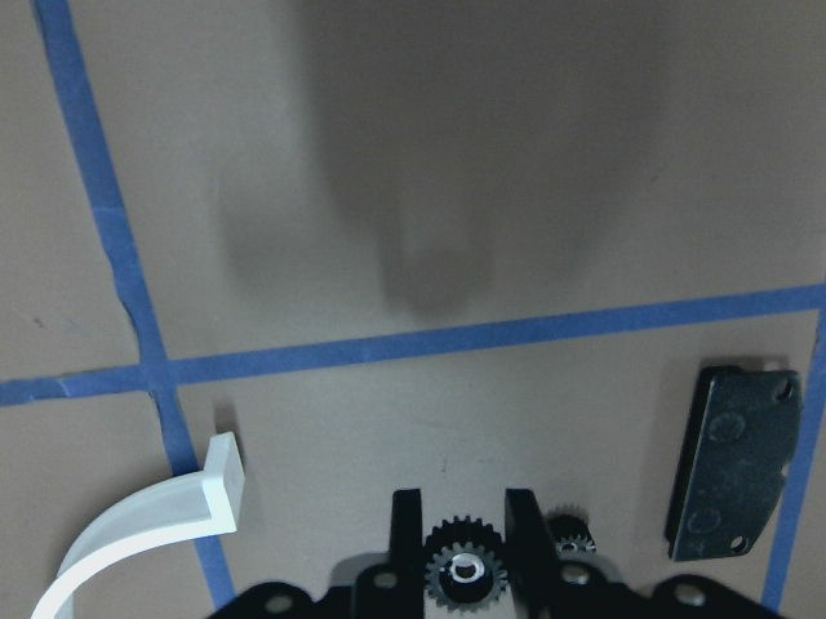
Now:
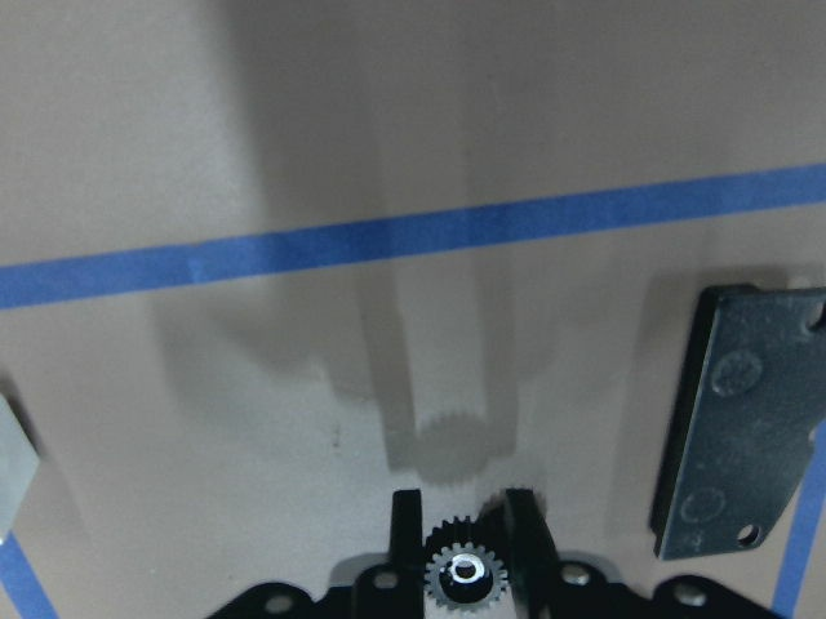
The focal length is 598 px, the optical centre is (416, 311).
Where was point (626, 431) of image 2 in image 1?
[648, 465]
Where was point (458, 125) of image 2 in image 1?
[541, 267]
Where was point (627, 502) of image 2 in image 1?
[648, 517]
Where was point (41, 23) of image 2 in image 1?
[295, 212]
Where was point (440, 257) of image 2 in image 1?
[524, 346]
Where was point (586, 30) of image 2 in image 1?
[625, 211]
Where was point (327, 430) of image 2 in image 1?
[439, 460]
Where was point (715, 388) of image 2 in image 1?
[711, 437]
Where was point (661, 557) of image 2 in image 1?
[673, 559]
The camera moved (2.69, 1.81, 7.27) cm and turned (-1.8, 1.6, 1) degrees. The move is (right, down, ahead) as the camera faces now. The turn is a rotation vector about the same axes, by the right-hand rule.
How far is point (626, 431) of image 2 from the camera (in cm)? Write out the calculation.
Match in image 1: (648, 465)
Lens distortion: small
Without the rotation = (648, 465) rotated by (1.8, -1.6, -1) degrees = (630, 440)
Parallax in y = 440 - 431 = 9 px, too small to triangulate
Depth by eye ≈ 17.2 cm
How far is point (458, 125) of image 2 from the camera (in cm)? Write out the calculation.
Match in image 1: (541, 267)
Lens distortion: small
Without the rotation = (541, 267) rotated by (1.8, -1.6, -1) degrees = (523, 246)
Parallax in y = 246 - 125 = 121 px
Pixels from centre = 246 - 311 = -65 px
Depth = (focal length * move down - pixels from centre * move ahead) / parallax = (598 * 1.81 - (-65) * 7.27) / 121 = (1082.38 - (-472.55)) / 121 = 1554.93 / 121 = 12.9 cm
